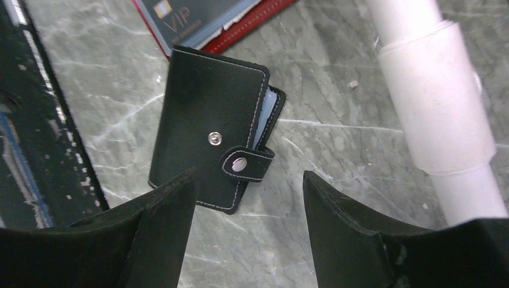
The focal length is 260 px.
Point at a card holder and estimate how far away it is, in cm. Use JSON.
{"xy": [206, 129], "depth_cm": 17.3}
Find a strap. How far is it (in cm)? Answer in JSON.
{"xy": [247, 163], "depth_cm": 16.1}
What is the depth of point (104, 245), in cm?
6.1
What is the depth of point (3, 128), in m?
0.231
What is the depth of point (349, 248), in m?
0.073
